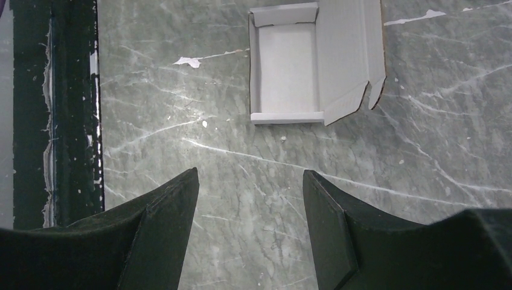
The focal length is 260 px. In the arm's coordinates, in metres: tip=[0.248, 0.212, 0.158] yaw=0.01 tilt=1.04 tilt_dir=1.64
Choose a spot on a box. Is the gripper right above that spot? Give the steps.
Box: at (317, 45)
Where the gripper would land: (270, 182)
Gap right in the picture ~ 0.058 m
Gap up in the picture ~ 0.160 m
Picture right, in the arm's axes = (cos(yaw), sin(yaw)) = (cos(0.01), sin(0.01)) = (1.000, 0.010)
Picture up, in the arm's axes = (-sin(yaw), cos(yaw)) = (-0.010, 1.000)
Move = gap right * picture right + gap up * picture up = 0.058 * (1.000, 0.010) + 0.160 * (-0.010, 1.000) = (0.056, 0.161) m
Target = tip + move = (0.248, 0.212) + (0.056, 0.161) = (0.304, 0.373) m
Distance to move = sqrt(0.056**2 + 0.161**2) = 0.170 m
Lined up (within 0.02 m)? 0.170 >= 0.02, so no
